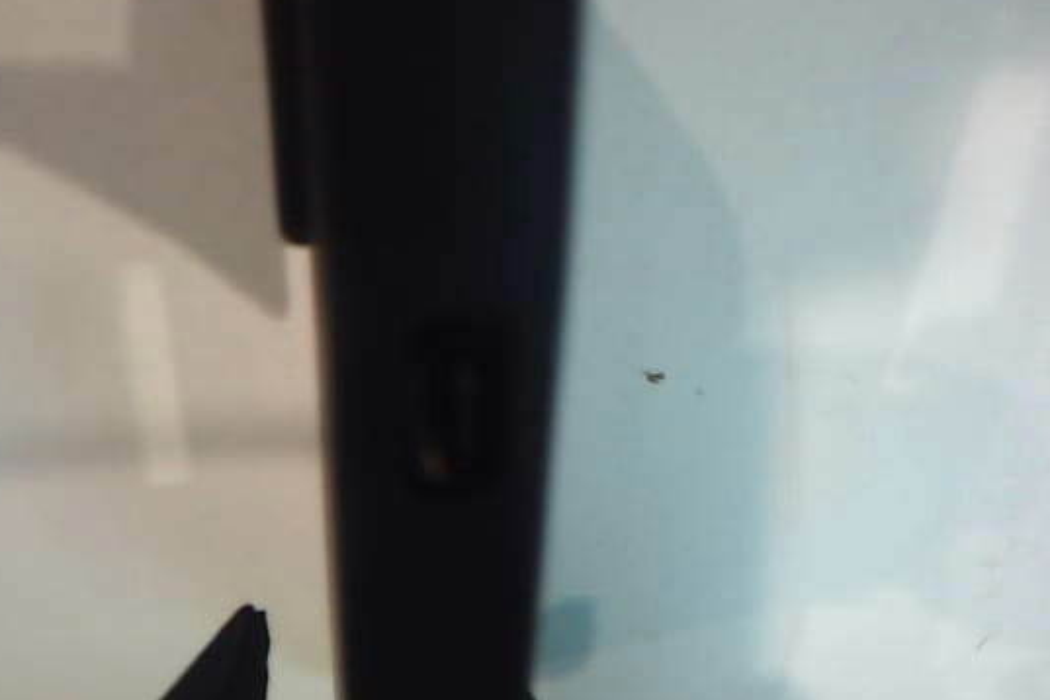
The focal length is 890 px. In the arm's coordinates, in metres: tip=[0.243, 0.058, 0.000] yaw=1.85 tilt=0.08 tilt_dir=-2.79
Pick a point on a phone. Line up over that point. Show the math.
Phone: pixel (421, 221)
Spot straight below the gripper: (401, 407)
Gap right in the image ≈ 0.004 m
Gap up in the image ≈ 0.031 m
Image right, in the arm's axes = (cos(yaw), sin(yaw)) = (cos(1.85), sin(1.85)) = (-0.276, 0.961)
Image up, in the arm's axes = (-sin(yaw), cos(yaw)) = (-0.961, -0.276)
Move = gap right · image right + gap up · image up = 0.004 · (-0.276, 0.961) + 0.031 · (-0.961, -0.276) = (-0.031, -0.005) m
Goal = tip + move = (0.243, 0.058) + (-0.031, -0.005) = (0.212, 0.053) m
Length of the move = √((-0.031)² + (-0.005)²) = 0.031 m
Already lined up (within 0.02 m)? 0.031 ≥ 0.02, so no
